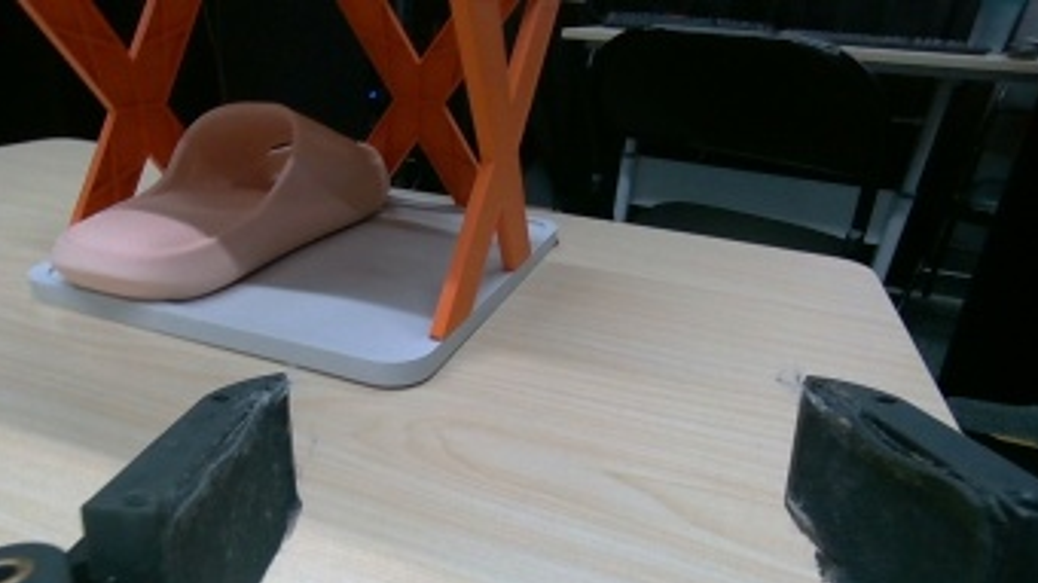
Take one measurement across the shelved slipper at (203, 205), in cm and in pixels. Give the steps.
True size ~ 18.3 cm
Edges: (63, 274), (343, 138)
Size in the image = sqrt((343 - 63)**2 + (274 - 138)**2) = 311 px
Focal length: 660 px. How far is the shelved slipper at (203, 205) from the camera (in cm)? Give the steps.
Distance from the camera = focal length * true size / size in the image = 660 * 18.3 / 311 = 38.8 cm
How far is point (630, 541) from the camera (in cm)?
21.8
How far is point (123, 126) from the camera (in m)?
0.39
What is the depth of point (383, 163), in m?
0.48
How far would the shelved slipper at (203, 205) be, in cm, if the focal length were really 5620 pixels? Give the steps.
Distance from the camera = focal length * true size / size in the image = 5620 * 18.3 / 311 = 330.7 cm
